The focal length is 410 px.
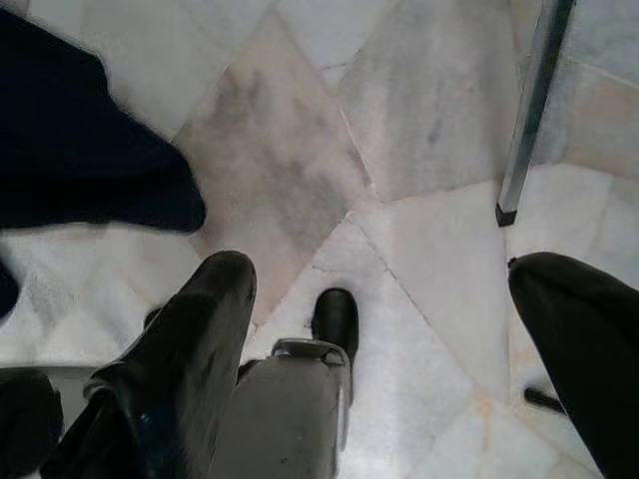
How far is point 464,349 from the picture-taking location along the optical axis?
58.7cm

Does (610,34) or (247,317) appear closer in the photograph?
(247,317)

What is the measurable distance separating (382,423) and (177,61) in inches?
25.72

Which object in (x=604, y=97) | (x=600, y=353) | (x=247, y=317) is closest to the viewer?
(x=600, y=353)

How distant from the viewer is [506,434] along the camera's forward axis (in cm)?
58.1

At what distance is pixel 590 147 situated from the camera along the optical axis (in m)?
0.570

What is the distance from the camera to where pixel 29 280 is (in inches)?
26.27

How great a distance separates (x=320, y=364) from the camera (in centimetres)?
31.0

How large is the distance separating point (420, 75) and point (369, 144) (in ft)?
0.418

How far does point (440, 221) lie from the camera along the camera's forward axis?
59.1 centimetres

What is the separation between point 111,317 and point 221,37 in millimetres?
485

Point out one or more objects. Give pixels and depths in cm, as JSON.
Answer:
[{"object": "marble floor", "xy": [300, 150], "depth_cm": 61.8}]

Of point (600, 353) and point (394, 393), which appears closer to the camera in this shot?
point (600, 353)

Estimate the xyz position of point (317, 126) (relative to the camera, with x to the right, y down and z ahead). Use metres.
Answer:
(-0.004, -0.165, 0.615)

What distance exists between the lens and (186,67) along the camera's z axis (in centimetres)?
64.4

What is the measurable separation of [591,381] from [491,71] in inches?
24.11

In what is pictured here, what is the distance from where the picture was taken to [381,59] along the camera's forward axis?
60.7 cm

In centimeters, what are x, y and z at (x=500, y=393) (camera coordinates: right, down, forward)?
(26.3, 23.3, 58.1)
